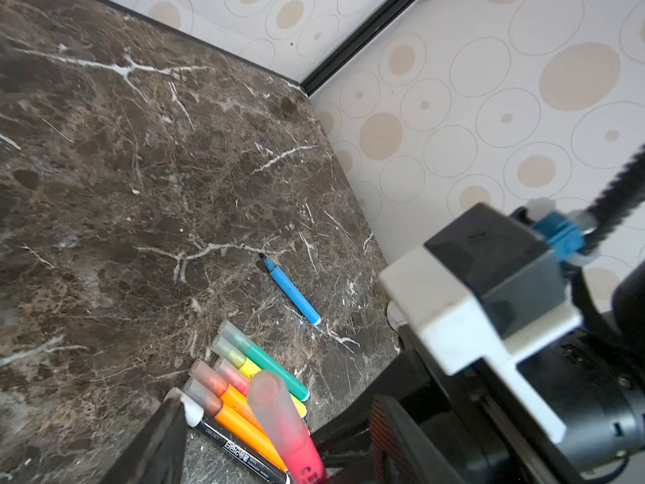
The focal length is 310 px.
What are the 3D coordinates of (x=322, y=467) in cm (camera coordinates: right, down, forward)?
(-0.2, 9.9, 14.8)

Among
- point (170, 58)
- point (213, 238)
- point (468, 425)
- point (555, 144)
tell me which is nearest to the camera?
point (468, 425)

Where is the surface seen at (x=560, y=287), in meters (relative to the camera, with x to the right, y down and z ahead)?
(0.073, 0.013, 0.109)

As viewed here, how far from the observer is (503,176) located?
69.1 cm

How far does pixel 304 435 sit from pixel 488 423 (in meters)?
0.08

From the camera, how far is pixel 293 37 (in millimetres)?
649

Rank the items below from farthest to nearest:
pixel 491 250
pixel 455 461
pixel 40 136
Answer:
1. pixel 40 136
2. pixel 491 250
3. pixel 455 461

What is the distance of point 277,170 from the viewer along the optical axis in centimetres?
51.6

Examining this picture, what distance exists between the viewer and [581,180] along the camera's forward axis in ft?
2.10

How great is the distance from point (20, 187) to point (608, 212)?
335 millimetres

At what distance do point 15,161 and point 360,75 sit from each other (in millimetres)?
732

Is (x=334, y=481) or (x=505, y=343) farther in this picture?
(x=334, y=481)

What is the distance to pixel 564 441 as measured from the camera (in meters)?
0.15

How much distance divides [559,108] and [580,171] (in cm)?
11.5

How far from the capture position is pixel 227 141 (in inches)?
17.17

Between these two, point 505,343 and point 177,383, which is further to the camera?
point 177,383

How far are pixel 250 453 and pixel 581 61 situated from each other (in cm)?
77.7

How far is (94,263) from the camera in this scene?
9.05 inches

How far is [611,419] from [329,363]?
31.4cm

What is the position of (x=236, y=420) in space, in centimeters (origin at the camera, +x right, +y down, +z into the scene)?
(-7.9, 14.9, 27.1)

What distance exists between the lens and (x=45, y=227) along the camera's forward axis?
210 millimetres

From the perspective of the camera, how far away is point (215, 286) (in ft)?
1.06

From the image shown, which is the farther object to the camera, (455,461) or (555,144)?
(555,144)
